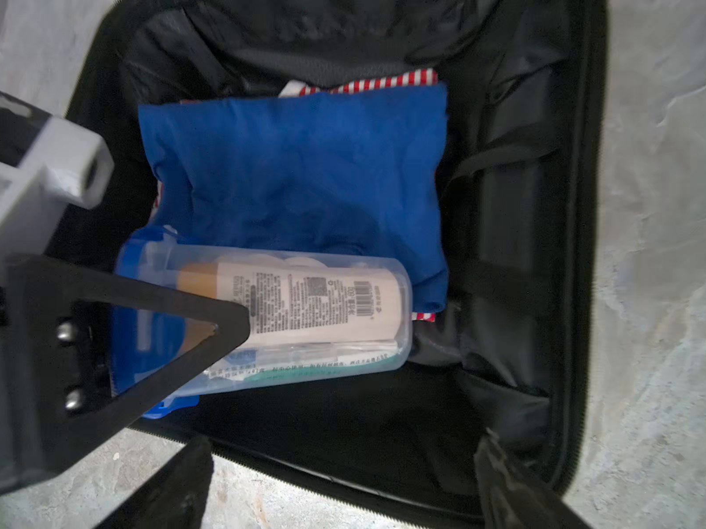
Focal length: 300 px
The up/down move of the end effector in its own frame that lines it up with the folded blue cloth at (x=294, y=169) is 57 mm up.
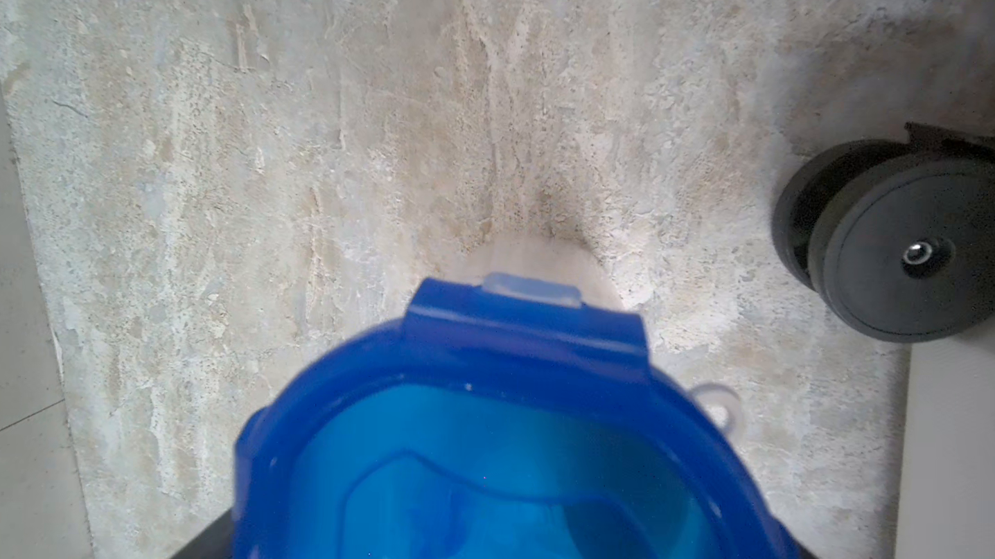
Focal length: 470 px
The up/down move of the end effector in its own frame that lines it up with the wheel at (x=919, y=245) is 24 mm up.
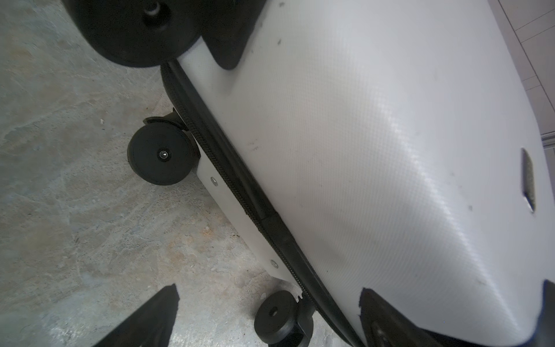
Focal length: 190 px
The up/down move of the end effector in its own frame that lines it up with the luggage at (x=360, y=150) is 65 mm up.
